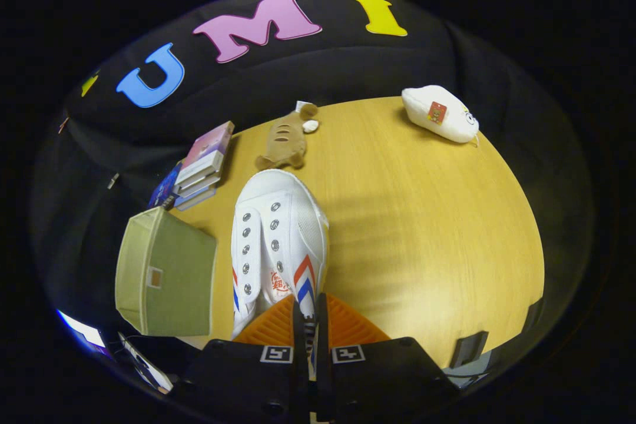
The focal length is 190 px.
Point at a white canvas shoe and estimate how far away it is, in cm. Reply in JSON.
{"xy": [275, 236], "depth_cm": 14.5}
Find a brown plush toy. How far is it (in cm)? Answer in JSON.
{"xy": [284, 144], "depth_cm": 40.4}
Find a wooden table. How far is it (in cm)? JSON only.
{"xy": [431, 236], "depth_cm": 26.4}
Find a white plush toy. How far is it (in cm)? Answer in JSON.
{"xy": [440, 113], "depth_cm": 25.7}
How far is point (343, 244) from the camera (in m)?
0.31
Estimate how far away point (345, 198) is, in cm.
35.4
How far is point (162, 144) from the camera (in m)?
0.66
